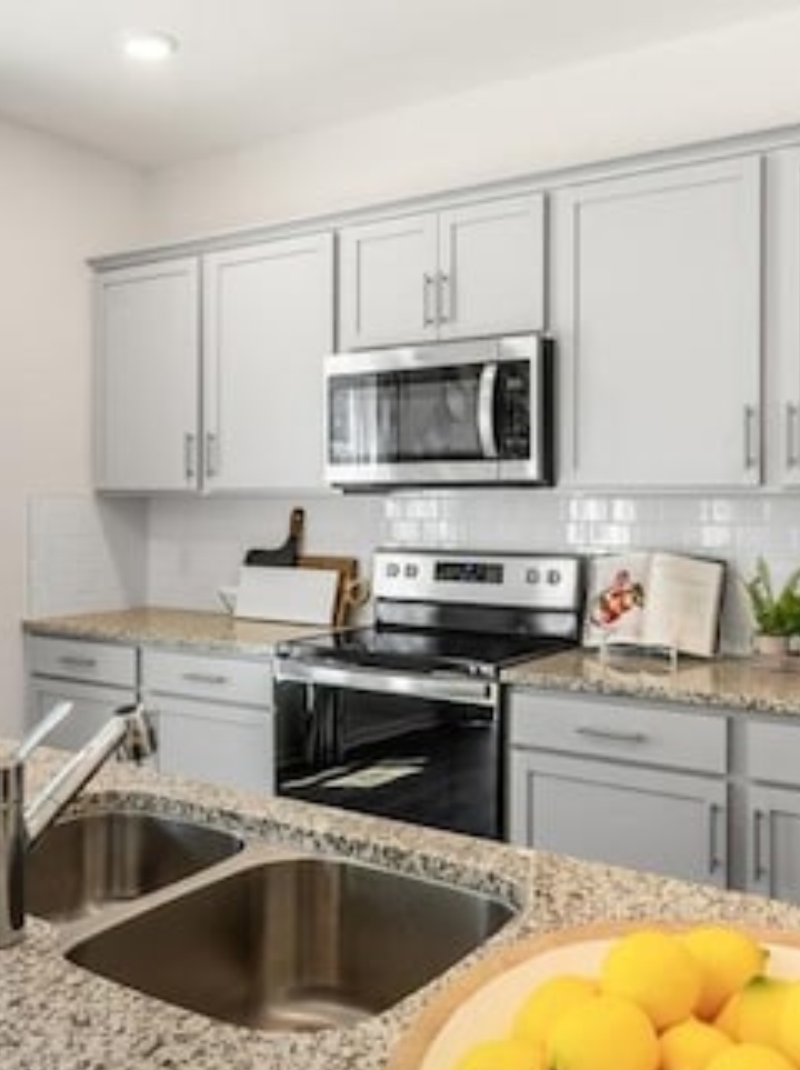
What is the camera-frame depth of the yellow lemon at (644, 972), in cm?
66.9
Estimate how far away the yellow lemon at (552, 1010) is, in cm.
67.2
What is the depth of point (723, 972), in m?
0.706
